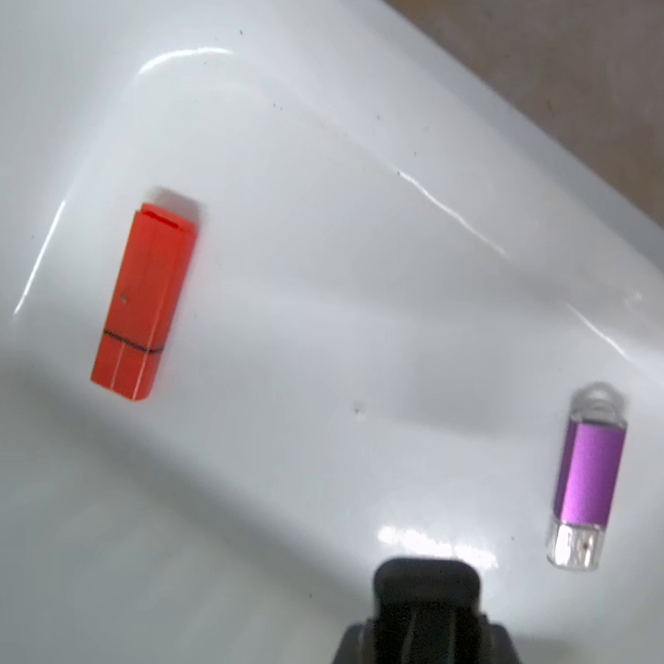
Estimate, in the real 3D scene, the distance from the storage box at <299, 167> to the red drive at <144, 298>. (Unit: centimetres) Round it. 6 cm
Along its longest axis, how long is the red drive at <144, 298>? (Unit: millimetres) 55 mm
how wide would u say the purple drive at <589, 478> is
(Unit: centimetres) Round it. 2 cm
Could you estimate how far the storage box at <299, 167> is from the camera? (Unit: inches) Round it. 6 in
